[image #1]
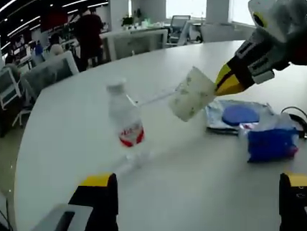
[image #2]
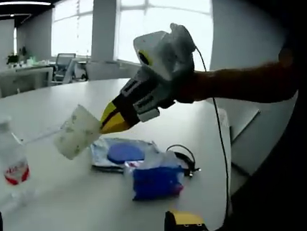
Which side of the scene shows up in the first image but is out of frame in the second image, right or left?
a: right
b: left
b: left
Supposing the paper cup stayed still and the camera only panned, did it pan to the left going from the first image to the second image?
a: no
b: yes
a: no
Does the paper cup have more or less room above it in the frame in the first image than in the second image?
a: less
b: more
a: less
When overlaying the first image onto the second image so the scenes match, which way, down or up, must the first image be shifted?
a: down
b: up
a: down
